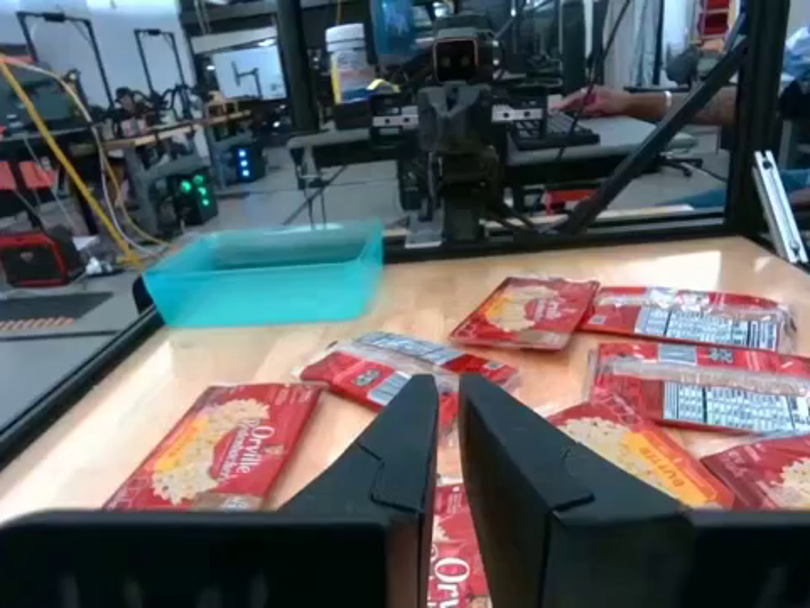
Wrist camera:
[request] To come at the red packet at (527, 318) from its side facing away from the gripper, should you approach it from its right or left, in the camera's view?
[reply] Right.
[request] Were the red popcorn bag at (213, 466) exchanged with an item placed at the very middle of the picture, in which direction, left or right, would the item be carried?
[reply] Left.
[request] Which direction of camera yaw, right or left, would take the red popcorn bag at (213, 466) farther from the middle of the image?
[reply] Right.
